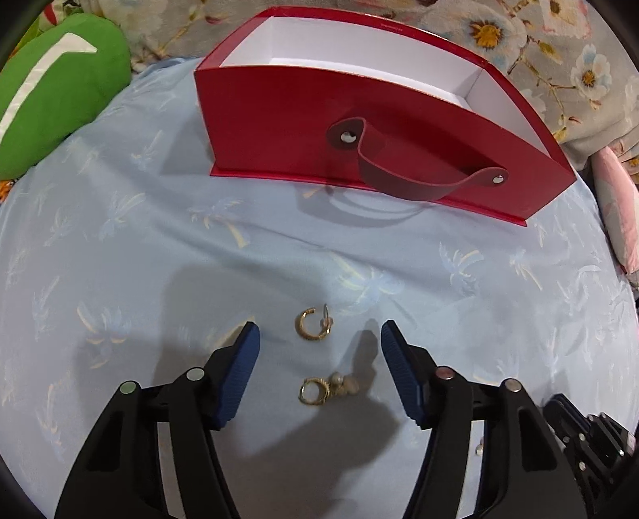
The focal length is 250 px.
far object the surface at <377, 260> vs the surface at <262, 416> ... The surface at <377, 260>
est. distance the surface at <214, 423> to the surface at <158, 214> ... 14.9 centimetres
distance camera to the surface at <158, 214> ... 14.9 centimetres
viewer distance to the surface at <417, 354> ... 8.7 centimetres
